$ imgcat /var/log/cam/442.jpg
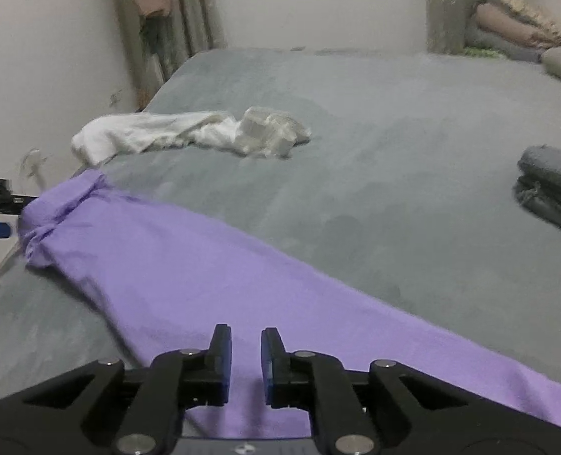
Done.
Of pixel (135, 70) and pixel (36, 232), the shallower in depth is pixel (36, 232).
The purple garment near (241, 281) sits 26.0 centimetres from the camera.
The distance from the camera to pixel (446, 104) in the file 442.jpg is 66.0 centimetres.
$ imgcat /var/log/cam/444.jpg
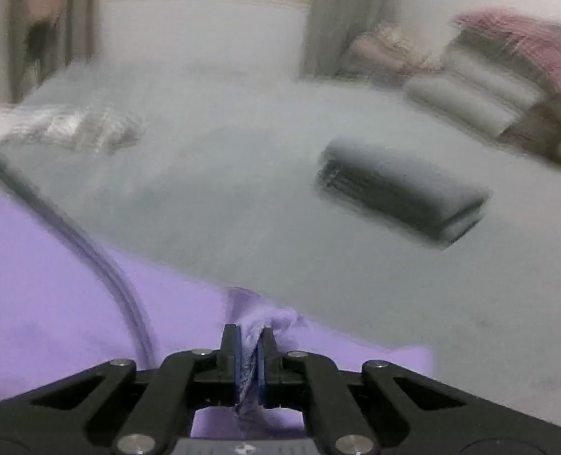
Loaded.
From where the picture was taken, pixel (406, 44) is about 213.1 centimetres away.
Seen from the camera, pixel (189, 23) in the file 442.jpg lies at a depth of 202.1 centimetres.
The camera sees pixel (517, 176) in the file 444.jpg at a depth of 75.2 centimetres.
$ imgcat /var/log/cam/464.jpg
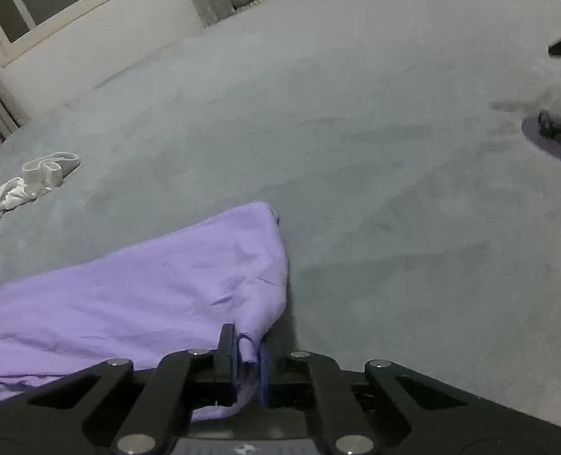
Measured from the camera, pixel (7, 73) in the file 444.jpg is 173.2 centimetres away.
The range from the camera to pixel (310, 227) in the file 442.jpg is 32.7 centimetres.
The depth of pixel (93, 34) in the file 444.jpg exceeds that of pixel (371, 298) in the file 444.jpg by 165.5 centimetres.
